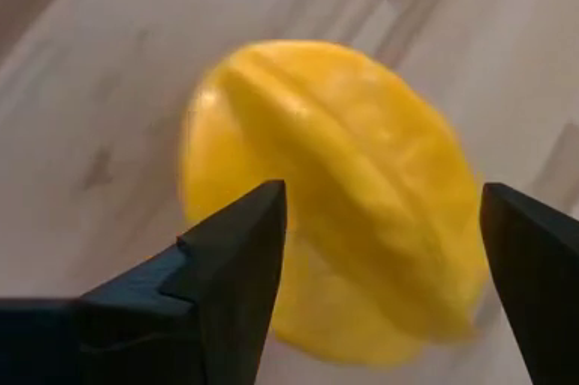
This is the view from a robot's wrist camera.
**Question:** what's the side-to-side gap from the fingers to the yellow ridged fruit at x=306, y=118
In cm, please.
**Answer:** left: 2.1 cm

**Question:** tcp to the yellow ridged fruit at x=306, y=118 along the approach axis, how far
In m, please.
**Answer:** about 0.028 m

